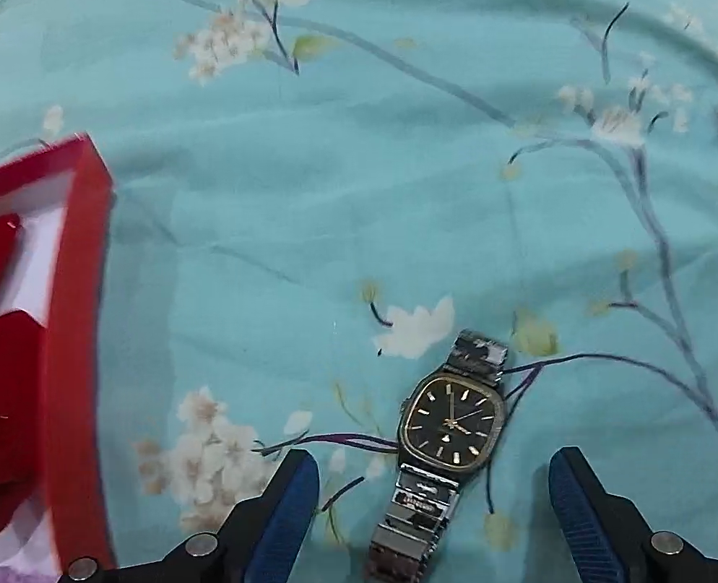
* **the watch at (441,451) distance to camera (cm):** 10.9
* **the spot at (230,217) distance to camera (cm):** 14.7
* **the spot at (468,351) distance to camera (cm):** 12.0
* **the bed at (354,150) distance to camera (cm):** 15.2
